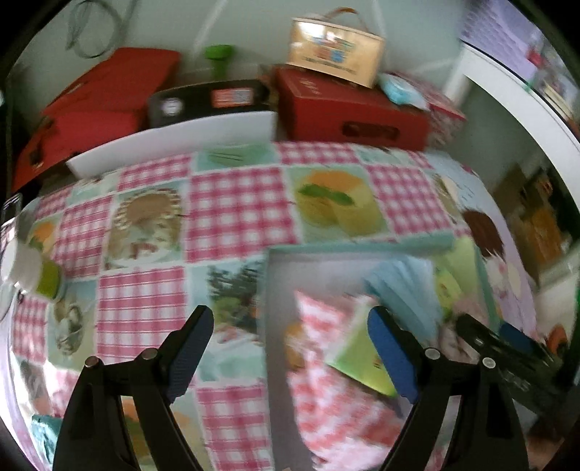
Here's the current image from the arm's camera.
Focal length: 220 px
Of the pair the point at (235, 73) and the point at (127, 225), the one farther out is the point at (235, 73).
Of the pair the point at (445, 316) and the point at (277, 185), the one farther out is the point at (277, 185).
Of the pair the point at (367, 418) and the point at (338, 64), the one farther out is the point at (338, 64).
